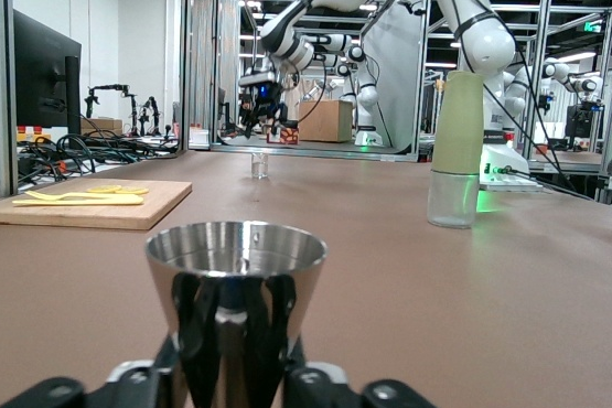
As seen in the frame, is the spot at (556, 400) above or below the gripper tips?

The spot at (556, 400) appears below the gripper tips in the frame.

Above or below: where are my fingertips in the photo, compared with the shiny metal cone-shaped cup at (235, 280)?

The fingertips appear below the shiny metal cone-shaped cup at (235, 280) in the photo.

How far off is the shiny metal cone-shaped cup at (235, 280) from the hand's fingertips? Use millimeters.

From the end effector fingertips to the shiny metal cone-shaped cup at (235, 280) it is 80 mm.

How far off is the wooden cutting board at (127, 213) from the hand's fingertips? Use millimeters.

From the end effector fingertips to the wooden cutting board at (127, 213) it is 444 mm.

